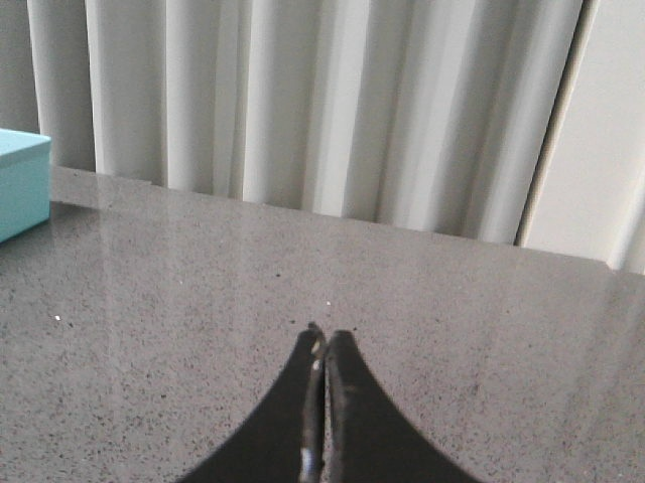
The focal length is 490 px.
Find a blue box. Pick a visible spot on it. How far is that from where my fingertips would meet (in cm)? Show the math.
Where the fingertips would meet: pixel (329, 364), depth ≈ 11.7 cm
Blue box: pixel (23, 150), depth ≈ 54.2 cm
Forward = object depth - fingertip depth = 54.2 - 11.7 = 42.5 cm
Right of the fingertips ≈ -33.0 cm
Down from the fingertips ≈ -11.9 cm
Total distance = √(forward² + right² + down²) = √(42.5² + (-33.0)² + (-11.9)²) = 55.1 cm
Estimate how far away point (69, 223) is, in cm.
61.1
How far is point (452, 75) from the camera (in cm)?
64.4
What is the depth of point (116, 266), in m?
0.531
